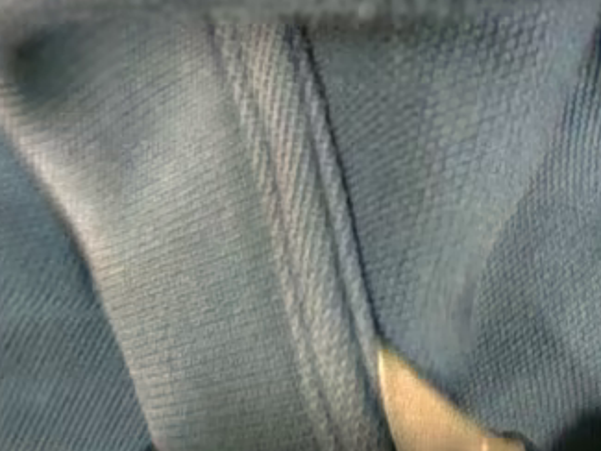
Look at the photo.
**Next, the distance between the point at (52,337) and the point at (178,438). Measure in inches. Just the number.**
1.1

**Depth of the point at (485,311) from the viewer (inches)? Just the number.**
3.2

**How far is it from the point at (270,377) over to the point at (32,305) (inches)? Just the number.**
1.6

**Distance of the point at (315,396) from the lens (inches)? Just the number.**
3.0

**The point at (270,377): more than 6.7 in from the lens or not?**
No

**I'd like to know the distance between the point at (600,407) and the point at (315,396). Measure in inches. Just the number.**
1.6

